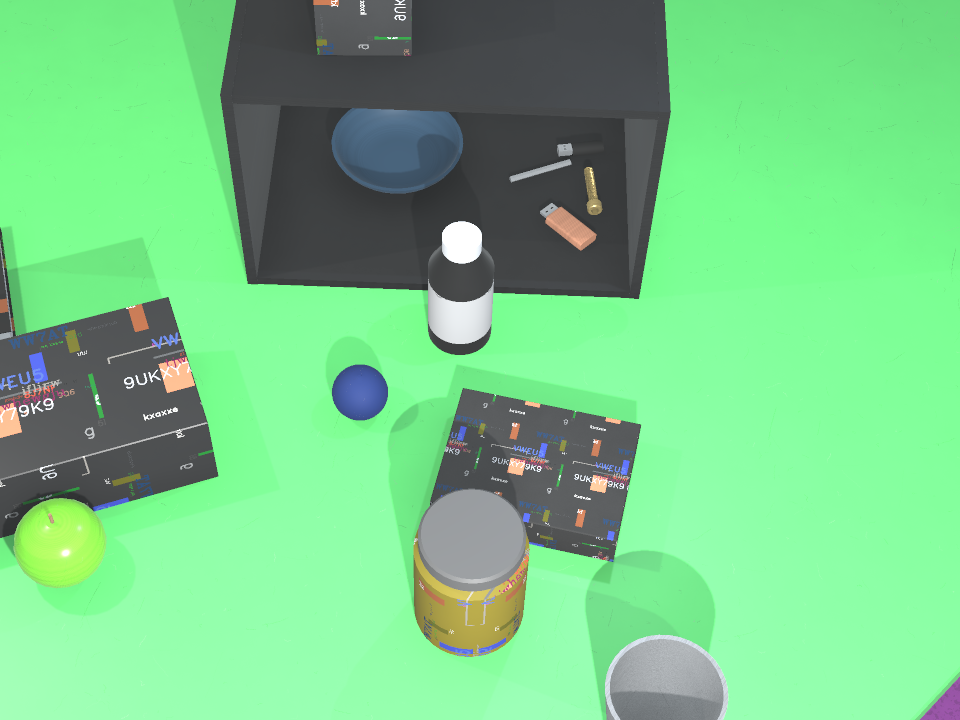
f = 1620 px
What is the range offset of the bowl at [397, 148] behind the box at [544, 468]?
[A] 0.21 m
[B] 0.43 m
[C] 0.87 m
[D] 1.77 m
=> A
Please tell me the depth of the point at [580, 124] as seen from the camera.
[A] 1.43 m
[B] 2.81 m
=> A
Of the two, the point at [56, 97] and the jar at [470, 572], which one is farther back?
[A] the point at [56, 97]
[B] the jar at [470, 572]
=> A
Report the depth value at the point at [443, 493].
[A] 1.17 m
[B] 0.54 m
=> A
Estimate the distance between the camera and the point at [743, 605].
[A] 0.17 m
[B] 0.61 m
[C] 1.16 m
[D] 0.32 m
=> C
